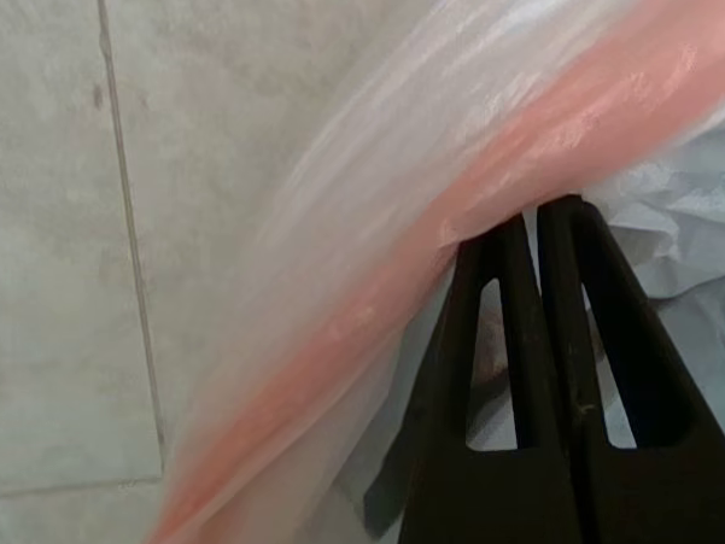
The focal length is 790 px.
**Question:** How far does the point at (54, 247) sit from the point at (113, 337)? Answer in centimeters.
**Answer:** 5.2

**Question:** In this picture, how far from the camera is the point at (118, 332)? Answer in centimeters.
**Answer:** 41.1

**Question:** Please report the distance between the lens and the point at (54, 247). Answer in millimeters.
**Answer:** 404

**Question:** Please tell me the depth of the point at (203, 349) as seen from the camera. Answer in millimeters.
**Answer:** 412

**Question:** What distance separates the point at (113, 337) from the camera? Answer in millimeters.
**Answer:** 411

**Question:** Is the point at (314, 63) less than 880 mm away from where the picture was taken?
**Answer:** yes

